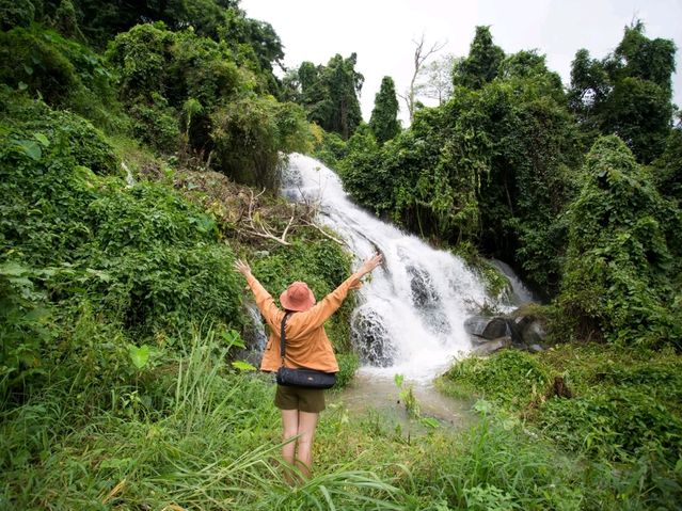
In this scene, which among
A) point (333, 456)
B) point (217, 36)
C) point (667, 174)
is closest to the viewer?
point (333, 456)

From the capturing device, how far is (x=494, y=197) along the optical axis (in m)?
15.6

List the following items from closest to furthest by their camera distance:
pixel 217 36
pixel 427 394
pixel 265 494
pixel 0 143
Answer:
pixel 265 494 → pixel 0 143 → pixel 427 394 → pixel 217 36

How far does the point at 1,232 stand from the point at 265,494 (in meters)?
3.98

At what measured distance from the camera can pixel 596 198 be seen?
9.52 metres

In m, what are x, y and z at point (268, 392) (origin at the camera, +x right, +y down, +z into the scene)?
(-0.77, 1.44, 4.36)

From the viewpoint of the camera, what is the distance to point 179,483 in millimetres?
2453

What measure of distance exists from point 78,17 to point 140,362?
19.0 metres

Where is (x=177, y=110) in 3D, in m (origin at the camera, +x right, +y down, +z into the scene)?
(-4.59, -4.08, 11.63)

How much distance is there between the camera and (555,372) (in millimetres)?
6687

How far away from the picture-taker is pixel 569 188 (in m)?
14.0

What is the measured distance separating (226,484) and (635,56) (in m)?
27.9

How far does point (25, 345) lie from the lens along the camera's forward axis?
9.01ft

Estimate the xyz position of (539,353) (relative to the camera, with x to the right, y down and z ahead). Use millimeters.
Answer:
(3933, 1944, 8190)

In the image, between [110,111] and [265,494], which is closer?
[265,494]

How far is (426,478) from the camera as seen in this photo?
9.24 feet

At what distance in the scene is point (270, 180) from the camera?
11.9 metres

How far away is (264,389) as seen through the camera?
4474 millimetres

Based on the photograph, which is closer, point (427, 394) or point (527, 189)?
point (427, 394)

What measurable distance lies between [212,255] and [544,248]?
11459 millimetres

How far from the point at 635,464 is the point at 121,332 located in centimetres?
434

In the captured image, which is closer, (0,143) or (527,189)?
(0,143)

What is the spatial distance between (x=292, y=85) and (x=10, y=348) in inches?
1419
